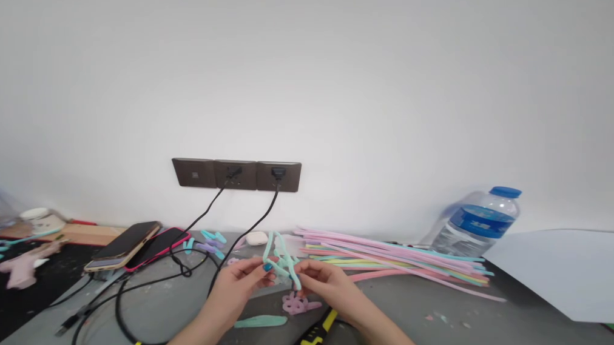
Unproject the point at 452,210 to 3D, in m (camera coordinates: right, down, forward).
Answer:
(0.282, 0.106, 0.448)

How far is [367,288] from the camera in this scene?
1.132ft

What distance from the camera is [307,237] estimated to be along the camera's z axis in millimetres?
430

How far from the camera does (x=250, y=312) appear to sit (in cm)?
26.6

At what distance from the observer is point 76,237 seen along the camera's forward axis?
35.5 centimetres

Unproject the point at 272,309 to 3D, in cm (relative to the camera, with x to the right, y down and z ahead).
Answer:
(-5.4, 30.0, 27.9)

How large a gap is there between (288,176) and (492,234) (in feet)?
1.232

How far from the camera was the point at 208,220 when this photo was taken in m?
0.433

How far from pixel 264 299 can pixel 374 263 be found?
0.226 m

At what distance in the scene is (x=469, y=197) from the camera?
435 millimetres

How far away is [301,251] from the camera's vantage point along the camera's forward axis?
0.387 meters

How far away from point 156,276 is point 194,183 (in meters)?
0.258

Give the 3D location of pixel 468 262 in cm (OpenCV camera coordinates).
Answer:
(27.8, 21.5, 38.7)

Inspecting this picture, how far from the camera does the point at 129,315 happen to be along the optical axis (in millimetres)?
218

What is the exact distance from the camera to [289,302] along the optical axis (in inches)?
11.30

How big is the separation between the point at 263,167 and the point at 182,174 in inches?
6.75

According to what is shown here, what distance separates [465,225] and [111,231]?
0.829m

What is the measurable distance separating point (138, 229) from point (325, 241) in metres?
0.459
